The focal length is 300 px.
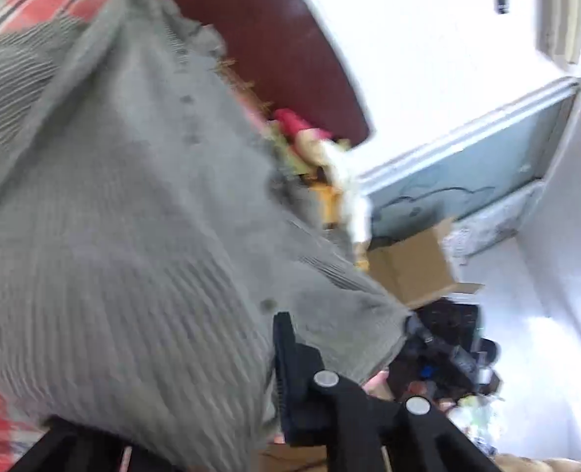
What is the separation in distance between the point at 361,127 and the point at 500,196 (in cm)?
134.7

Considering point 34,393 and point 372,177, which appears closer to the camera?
point 34,393

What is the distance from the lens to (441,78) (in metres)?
0.694

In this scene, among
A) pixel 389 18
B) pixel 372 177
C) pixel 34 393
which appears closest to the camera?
pixel 34 393

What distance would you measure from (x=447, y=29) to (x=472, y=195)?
3.570ft

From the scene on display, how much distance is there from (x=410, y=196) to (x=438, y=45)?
2.383 feet

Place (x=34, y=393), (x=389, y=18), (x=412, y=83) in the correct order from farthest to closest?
1. (x=412, y=83)
2. (x=389, y=18)
3. (x=34, y=393)

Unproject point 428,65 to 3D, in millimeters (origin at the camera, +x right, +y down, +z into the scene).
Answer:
(367, -441, 645)

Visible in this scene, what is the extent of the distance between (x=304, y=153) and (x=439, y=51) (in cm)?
47.3

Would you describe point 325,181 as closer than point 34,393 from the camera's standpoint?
No

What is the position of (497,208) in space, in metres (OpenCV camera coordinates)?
(1.332, -0.191, 1.617)

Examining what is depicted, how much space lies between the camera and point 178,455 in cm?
5.8

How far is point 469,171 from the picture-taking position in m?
1.182

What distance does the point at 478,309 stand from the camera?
0.316m

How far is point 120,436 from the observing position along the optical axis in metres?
0.055

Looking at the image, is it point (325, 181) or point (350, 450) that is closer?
point (350, 450)

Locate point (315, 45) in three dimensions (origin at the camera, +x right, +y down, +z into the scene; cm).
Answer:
(5.9, -38.1, 52.4)

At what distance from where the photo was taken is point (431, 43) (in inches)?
22.84

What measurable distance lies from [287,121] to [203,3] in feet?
1.017

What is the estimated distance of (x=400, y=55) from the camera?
60.4cm

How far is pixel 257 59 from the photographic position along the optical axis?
52.0 cm

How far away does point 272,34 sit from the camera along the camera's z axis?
478mm

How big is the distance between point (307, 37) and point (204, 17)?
0.653ft
